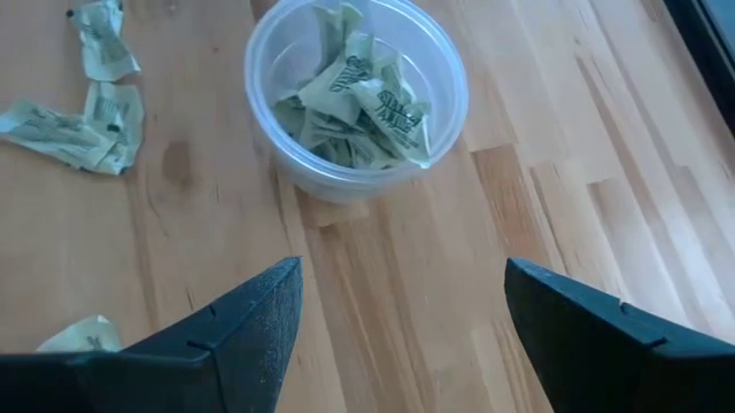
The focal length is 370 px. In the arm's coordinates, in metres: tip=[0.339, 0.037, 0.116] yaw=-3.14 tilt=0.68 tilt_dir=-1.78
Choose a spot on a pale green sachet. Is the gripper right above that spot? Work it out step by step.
Pale green sachet: pixel (108, 61)
Spot straight below the gripper: (354, 300)
Error right in the picture ≈ -0.160 m
Error up in the picture ≈ 0.142 m
Picture right, in the arm's axes = (cos(yaw), sin(yaw)) = (cos(-3.14), sin(-3.14)) = (-1.000, -0.002)
Picture up, in the arm's axes = (-sin(yaw), cos(yaw)) = (0.002, -1.000)
Move = error right × picture right + error up × picture up = -0.160 × (-1.000, -0.002) + 0.142 × (0.002, -1.000) = (0.160, -0.142) m
New position = tip + move = (0.339, 0.037) + (0.160, -0.142) = (0.499, -0.105) m
Distance to move = √(0.160² + (-0.142)²) = 0.214 m
Lined up (within 0.02 m)? 0.214 ≥ 0.02, so no
